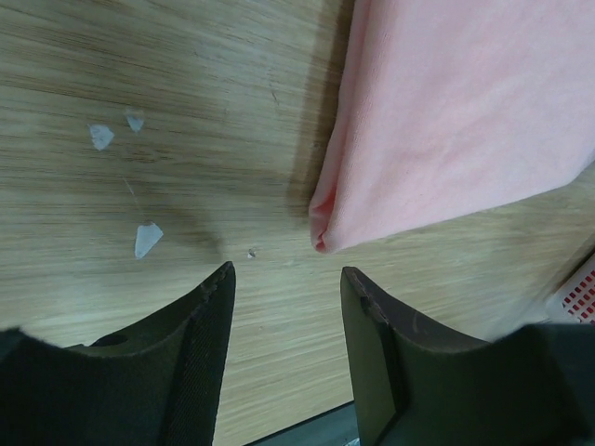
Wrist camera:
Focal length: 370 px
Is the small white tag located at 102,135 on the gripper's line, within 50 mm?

No.

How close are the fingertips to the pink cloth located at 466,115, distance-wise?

About 9.5 cm.

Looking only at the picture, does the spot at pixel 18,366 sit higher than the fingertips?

No.

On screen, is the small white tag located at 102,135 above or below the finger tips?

Above.

